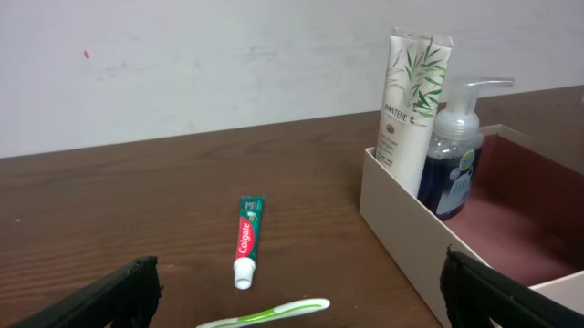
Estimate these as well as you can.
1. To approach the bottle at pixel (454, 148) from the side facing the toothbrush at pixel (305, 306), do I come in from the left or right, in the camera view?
Left
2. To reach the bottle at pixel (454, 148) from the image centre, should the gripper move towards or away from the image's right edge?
Towards
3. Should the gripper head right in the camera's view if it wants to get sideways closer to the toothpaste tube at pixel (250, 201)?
No
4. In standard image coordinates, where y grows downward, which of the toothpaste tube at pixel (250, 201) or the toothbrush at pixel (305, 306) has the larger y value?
The toothbrush
